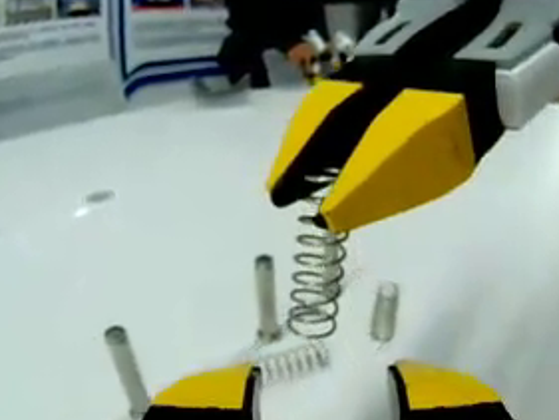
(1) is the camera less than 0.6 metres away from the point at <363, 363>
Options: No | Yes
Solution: Yes
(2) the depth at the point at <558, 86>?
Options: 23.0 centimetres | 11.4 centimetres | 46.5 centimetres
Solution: 11.4 centimetres
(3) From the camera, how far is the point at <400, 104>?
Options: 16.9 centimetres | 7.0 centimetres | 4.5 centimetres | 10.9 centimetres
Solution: 10.9 centimetres
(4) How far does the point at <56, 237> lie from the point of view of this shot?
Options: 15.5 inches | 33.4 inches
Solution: 15.5 inches
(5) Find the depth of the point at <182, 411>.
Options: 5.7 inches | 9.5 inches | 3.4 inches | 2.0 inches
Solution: 3.4 inches
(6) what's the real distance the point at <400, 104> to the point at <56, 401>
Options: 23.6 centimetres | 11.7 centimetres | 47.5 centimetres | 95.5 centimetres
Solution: 23.6 centimetres
